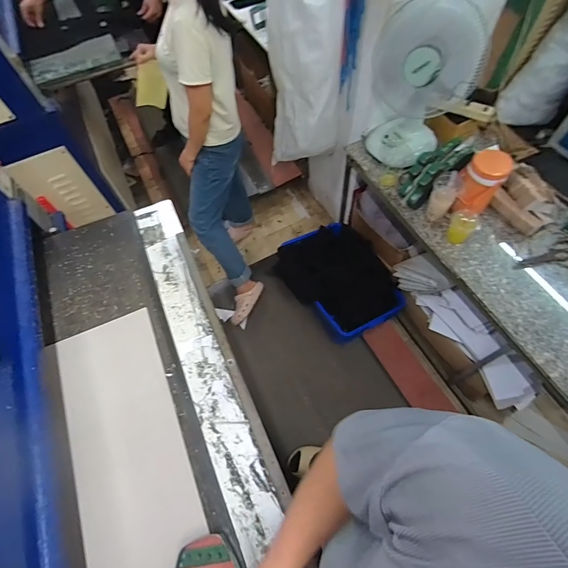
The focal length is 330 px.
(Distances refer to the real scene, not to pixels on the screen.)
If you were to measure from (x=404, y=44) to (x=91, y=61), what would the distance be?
120.8 centimetres

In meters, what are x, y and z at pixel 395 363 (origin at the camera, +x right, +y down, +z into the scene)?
(0.530, 0.377, 1.584)

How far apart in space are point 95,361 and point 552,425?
74.39 inches

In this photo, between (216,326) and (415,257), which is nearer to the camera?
(216,326)

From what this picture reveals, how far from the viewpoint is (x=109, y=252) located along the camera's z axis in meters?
0.909

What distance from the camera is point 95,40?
141.4 cm

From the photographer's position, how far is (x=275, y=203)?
2.300 m

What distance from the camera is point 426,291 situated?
4.704 feet

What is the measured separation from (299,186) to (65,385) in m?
2.002

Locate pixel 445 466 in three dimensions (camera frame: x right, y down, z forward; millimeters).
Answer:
(113, 128, 235)

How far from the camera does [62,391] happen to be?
71.6 cm

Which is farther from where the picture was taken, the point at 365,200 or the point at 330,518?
the point at 365,200

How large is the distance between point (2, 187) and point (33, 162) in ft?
2.414

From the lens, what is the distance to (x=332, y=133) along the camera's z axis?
1.597 meters

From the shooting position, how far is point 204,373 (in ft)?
2.498

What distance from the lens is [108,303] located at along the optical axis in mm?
828

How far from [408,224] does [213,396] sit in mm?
967

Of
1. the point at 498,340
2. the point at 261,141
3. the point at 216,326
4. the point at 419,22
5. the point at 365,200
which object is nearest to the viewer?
the point at 216,326

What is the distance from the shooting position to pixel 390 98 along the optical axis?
4.274 feet

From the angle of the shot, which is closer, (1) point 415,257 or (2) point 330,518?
(2) point 330,518

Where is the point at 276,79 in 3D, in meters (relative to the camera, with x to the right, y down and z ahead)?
(-0.030, -0.856, 1.401)

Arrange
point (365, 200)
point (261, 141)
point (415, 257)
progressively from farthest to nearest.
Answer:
point (261, 141) > point (365, 200) > point (415, 257)

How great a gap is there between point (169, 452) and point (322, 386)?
0.957 meters
